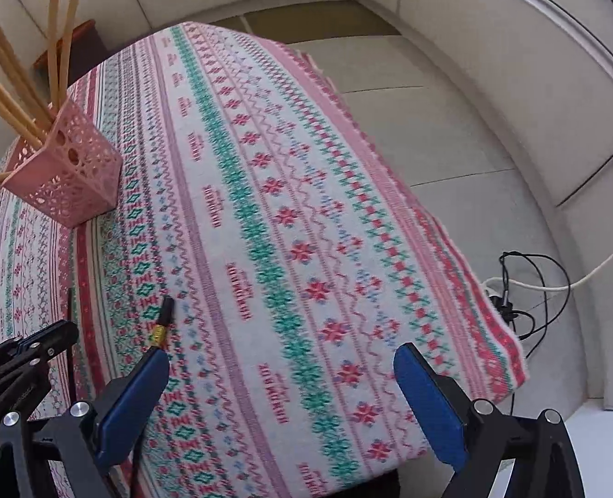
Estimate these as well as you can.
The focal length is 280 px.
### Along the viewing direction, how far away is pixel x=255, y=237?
7.7 inches

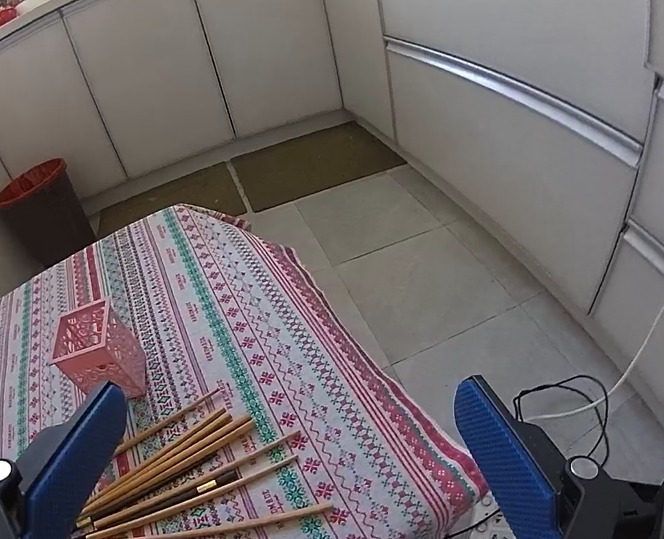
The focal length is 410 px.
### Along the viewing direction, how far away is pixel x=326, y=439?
14.4 inches

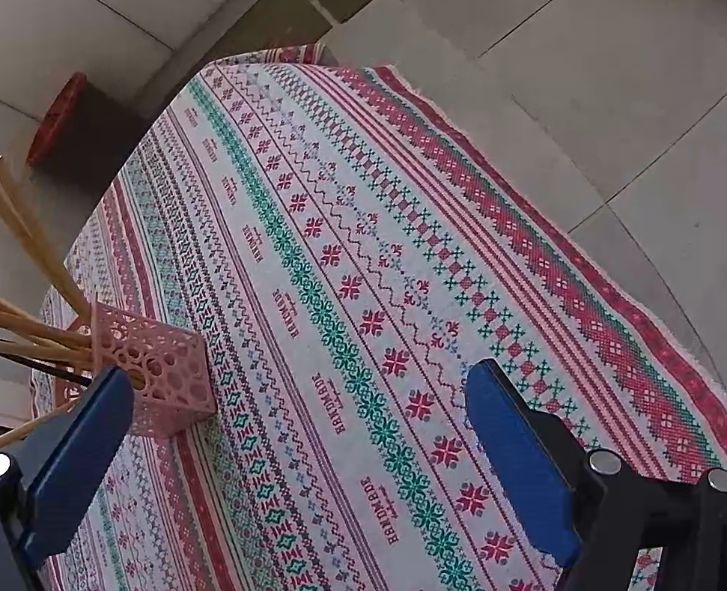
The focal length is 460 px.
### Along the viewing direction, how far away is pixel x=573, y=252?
9.4 inches

